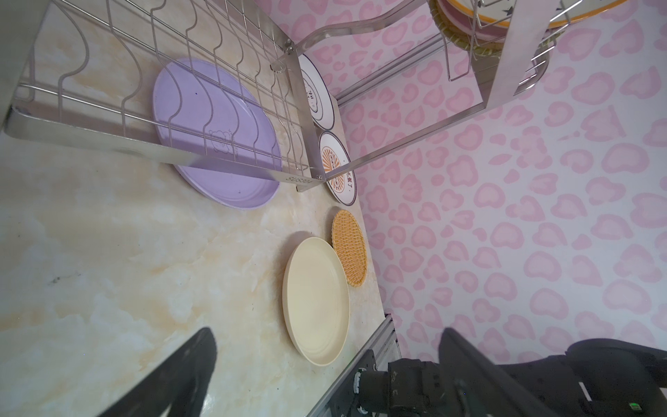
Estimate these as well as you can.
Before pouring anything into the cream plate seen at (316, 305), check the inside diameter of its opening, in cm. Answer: 18.3cm
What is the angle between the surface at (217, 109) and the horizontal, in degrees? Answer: 12 degrees
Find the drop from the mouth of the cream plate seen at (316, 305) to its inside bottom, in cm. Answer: 1.9cm
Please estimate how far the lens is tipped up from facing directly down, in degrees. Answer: 64 degrees
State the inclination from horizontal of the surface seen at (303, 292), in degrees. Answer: 3 degrees
